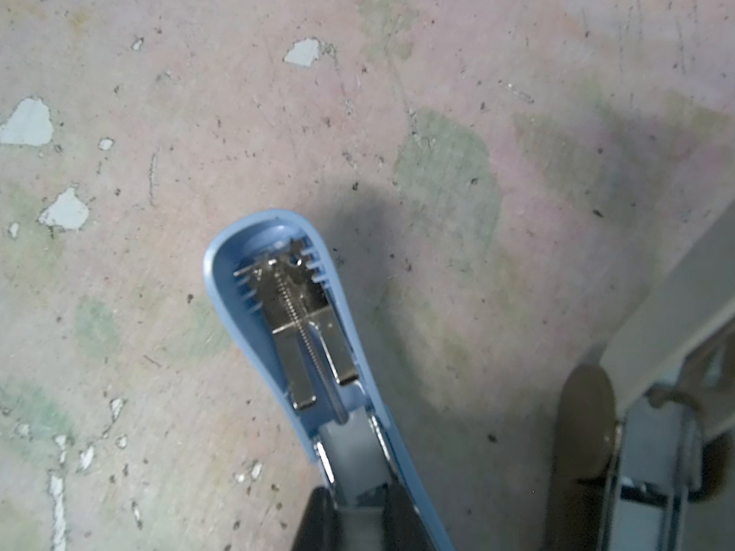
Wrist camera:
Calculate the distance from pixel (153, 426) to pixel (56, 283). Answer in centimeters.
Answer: 5.5 cm
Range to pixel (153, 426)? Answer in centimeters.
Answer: 12.4 cm
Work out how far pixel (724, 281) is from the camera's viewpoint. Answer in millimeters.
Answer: 71 mm
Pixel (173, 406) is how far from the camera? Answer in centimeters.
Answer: 12.4 cm
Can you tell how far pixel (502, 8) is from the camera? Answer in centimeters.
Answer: 13.9 cm
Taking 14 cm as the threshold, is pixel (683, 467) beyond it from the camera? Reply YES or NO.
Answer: NO
